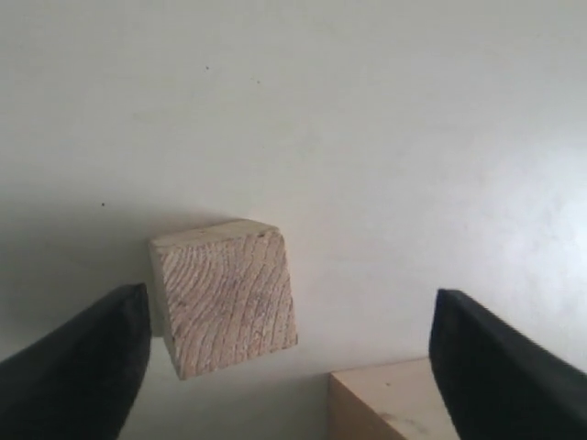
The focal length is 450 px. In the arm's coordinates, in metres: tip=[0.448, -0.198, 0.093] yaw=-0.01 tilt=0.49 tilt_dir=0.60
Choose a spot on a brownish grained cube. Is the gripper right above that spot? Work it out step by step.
Brownish grained cube: at (225, 302)
Spot straight below the gripper: (234, 270)
Error right in the picture ≈ -0.004 m
Error up in the picture ≈ -0.012 m
Picture right, in the arm's axes = (cos(yaw), sin(yaw)) = (cos(-0.01), sin(-0.01)) = (1.000, -0.010)
Picture up, in the arm's axes = (-sin(yaw), cos(yaw)) = (0.010, 1.000)
Move = error right · picture right + error up · picture up = -0.004 · (1.000, -0.010) + (-0.012) · (0.010, 1.000) = (-0.004, -0.012) m
Goal = tip + move = (0.448, -0.198) + (-0.004, -0.012) = (0.444, -0.210) m
Length of the move = √((-0.004)² + (-0.012)²) = 0.013 m
Lined up (within 0.02 m)? 0.013 < 0.02, so yes
